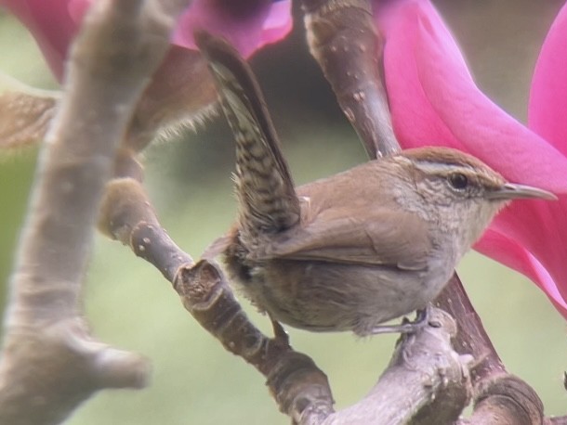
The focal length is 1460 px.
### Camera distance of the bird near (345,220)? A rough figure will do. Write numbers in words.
thirty-five centimetres

